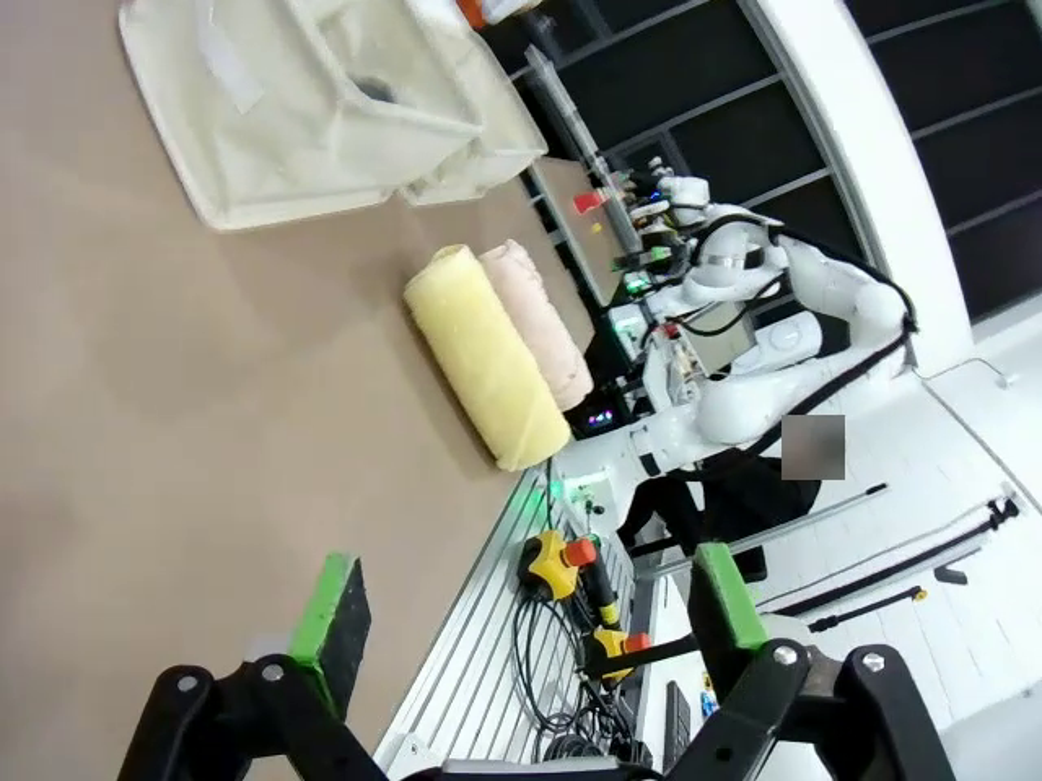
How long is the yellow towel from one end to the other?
21.2 cm
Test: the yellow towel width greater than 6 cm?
Yes
